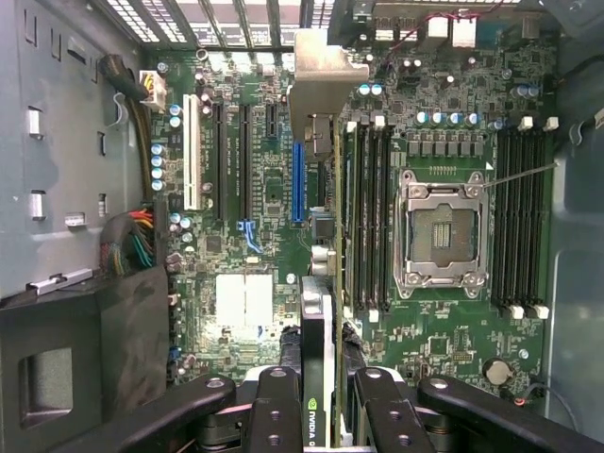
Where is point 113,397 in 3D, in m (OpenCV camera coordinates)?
(-0.100, 0.089, 0.197)

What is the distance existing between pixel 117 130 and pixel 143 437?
228mm

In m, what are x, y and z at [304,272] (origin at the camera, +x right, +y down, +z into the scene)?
(0.003, 0.033, 0.300)

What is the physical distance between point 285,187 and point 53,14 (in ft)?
0.571

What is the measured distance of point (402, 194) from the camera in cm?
29.6

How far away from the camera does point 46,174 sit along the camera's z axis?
18.0 cm

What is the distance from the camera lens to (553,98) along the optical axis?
29.5 cm

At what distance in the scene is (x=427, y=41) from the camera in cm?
27.2

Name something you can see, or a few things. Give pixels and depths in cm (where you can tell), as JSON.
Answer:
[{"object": "graphics card", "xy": [321, 93]}, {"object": "motherboard", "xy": [254, 189], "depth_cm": 29.4}]

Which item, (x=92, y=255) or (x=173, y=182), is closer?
(x=92, y=255)

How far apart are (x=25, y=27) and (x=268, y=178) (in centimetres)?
16.9

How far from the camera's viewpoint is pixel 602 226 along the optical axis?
0.256m

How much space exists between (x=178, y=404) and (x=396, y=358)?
25.3cm

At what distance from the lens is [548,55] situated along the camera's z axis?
0.964 ft

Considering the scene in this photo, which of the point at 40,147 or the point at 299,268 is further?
the point at 299,268

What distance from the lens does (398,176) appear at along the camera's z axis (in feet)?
0.966

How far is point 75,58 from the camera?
0.665 ft

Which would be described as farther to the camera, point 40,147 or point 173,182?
point 173,182
